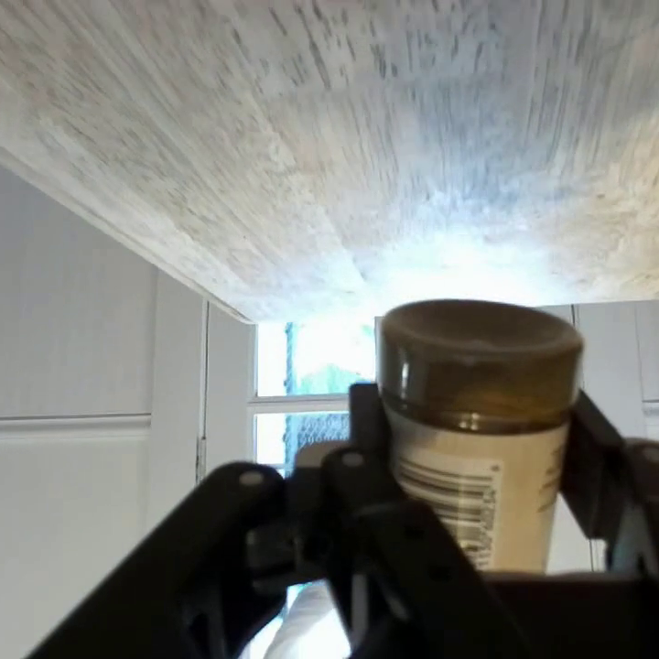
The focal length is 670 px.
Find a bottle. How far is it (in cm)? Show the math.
Position in the image: (477, 358)
Endpoints: (390, 424), (564, 446)
Size in the image = √((564 − 390)² + (446 − 424)²) = 175 px
Actual size ≈ 3.6 cm
Distance from the camera = focal length × actual size ÷ size in the image = 670 × 3.6 ÷ 175 = 13.8 cm
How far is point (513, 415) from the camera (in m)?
0.129
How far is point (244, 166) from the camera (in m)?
0.239
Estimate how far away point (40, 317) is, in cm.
165.9
